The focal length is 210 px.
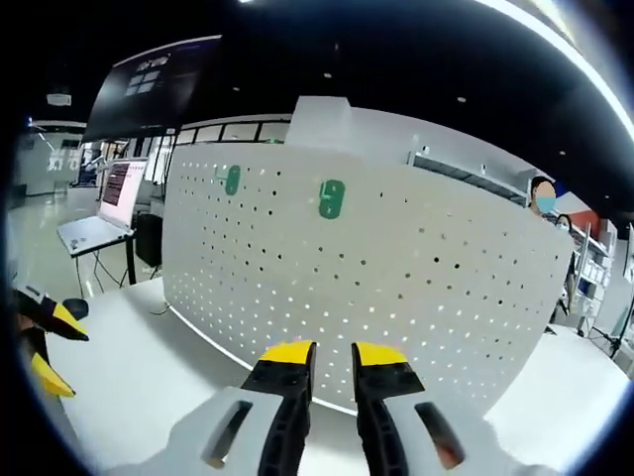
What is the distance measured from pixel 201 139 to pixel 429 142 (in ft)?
15.074

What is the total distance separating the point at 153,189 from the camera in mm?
2783

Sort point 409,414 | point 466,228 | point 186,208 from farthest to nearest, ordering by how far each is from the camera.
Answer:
point 186,208
point 466,228
point 409,414

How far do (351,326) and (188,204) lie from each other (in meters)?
0.337

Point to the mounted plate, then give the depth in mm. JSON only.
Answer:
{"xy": [332, 198], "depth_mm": 232}

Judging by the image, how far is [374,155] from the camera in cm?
255.2

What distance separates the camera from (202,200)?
298mm

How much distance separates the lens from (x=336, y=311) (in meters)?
0.247

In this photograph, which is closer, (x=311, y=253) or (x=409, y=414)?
(x=409, y=414)

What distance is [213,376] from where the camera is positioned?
26.2cm

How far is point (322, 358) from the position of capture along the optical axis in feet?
0.859

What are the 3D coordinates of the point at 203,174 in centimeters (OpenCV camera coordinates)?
(-21.2, -11.7, 29.3)

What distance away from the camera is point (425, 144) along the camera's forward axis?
2.356 m

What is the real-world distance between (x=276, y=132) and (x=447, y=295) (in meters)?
4.028

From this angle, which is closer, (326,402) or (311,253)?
(311,253)

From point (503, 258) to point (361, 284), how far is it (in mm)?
175

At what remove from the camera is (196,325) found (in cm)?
34.7

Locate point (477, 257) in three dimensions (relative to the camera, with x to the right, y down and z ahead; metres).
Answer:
(0.164, 0.015, 0.189)
